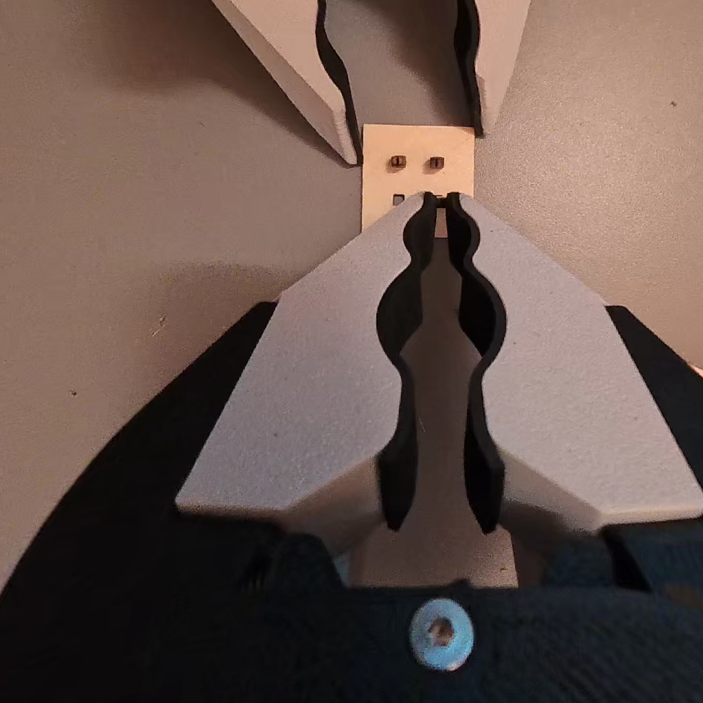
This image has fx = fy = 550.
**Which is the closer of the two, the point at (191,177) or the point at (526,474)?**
The point at (526,474)

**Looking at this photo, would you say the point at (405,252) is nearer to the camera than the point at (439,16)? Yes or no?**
Yes

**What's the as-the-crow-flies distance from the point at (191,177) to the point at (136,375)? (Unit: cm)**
Roughly 5.9 cm

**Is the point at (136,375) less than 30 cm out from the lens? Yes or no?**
Yes

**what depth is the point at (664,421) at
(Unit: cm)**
Roughly 7.1 cm

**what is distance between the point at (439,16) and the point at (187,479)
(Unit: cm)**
Roughly 13.7 cm

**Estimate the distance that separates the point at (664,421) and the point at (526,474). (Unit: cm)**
Roughly 2.1 cm

